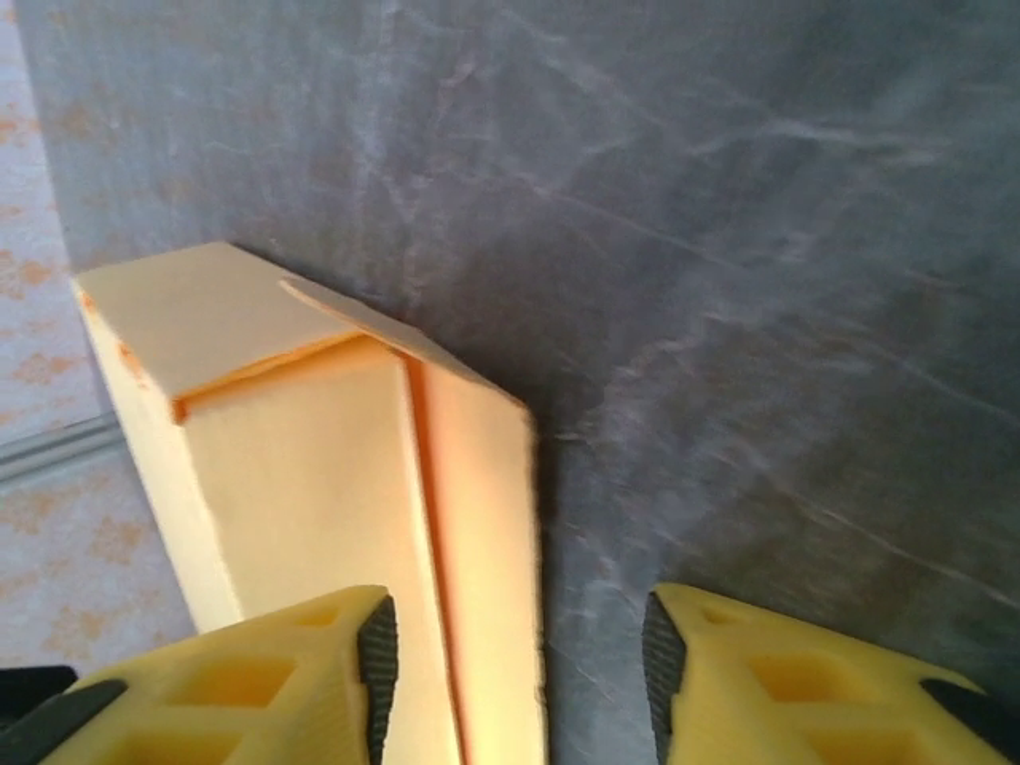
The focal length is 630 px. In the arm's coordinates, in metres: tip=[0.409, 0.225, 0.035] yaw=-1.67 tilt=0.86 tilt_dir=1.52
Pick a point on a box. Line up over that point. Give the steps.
Box: pixel (319, 478)
Spot straight below the gripper: (595, 558)
Offset right in the picture ≈ -0.044 m
Offset up in the picture ≈ 0.005 m
Picture right, in the arm's axes = (cos(yaw), sin(yaw)) = (cos(-1.67), sin(-1.67)) = (-0.099, -0.995)
Picture up, in the arm's axes = (-sin(yaw), cos(yaw)) = (0.995, -0.099)
Move = offset right * picture right + offset up * picture up = -0.044 * (-0.099, -0.995) + 0.005 * (0.995, -0.099) = (0.009, 0.043) m
New position = tip + move = (0.409, 0.225) + (0.009, 0.043) = (0.418, 0.268) m
Length of the move = sqrt(0.009^2 + 0.043^2) = 0.044 m
Lined up before moving (within 0.02 m)? 0.044 >= 0.02, so no
